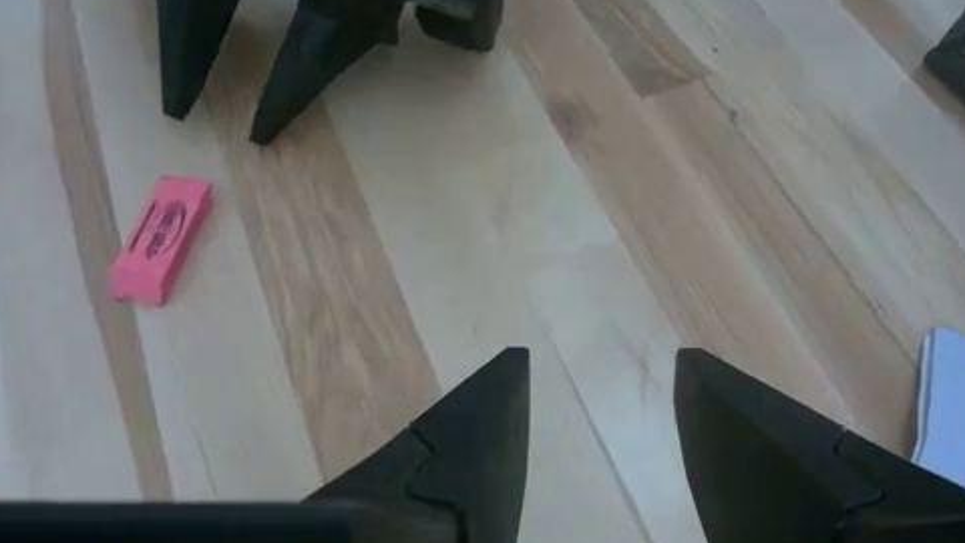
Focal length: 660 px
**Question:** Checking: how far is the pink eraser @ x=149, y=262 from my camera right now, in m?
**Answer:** 0.235 m

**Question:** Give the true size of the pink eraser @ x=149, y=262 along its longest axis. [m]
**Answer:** 0.049 m

